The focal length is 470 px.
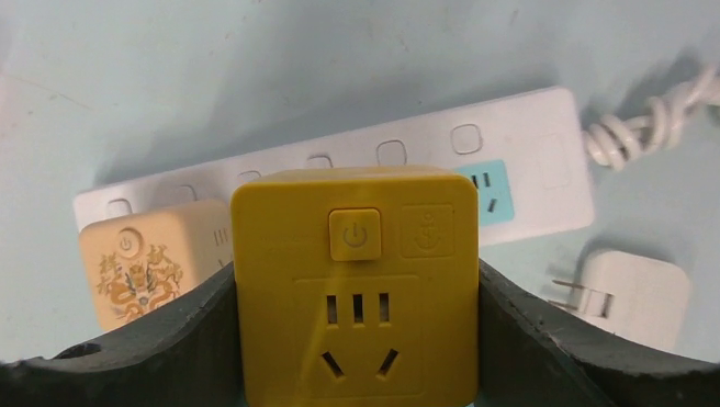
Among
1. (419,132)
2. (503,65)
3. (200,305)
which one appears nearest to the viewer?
(200,305)

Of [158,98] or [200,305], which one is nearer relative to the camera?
[200,305]

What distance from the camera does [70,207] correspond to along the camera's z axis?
0.320m

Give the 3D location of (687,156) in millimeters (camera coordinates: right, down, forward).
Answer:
(191, -27, 273)

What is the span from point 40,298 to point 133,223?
16.9cm

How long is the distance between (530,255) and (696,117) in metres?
0.123

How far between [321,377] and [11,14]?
13.79 inches

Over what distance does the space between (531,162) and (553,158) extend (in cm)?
1.2

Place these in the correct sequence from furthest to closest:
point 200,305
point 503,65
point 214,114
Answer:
point 214,114 → point 503,65 → point 200,305

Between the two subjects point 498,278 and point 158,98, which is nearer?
point 498,278

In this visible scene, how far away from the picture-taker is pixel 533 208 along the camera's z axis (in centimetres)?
25.6

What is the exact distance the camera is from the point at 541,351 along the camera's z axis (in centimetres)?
7.9

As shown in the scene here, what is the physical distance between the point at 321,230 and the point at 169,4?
26.3cm

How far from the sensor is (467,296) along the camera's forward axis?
112 mm

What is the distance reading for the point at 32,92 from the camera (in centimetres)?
32.0

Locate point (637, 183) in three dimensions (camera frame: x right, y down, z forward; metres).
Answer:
(0.164, -0.012, 0.276)

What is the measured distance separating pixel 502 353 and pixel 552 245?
20.2cm

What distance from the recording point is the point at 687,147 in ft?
0.895

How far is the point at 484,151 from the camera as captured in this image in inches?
10.15

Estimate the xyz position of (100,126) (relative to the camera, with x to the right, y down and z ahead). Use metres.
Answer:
(-0.174, -0.051, 0.315)

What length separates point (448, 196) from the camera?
11.0 cm

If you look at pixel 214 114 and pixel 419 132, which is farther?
pixel 214 114

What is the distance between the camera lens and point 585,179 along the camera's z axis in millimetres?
252
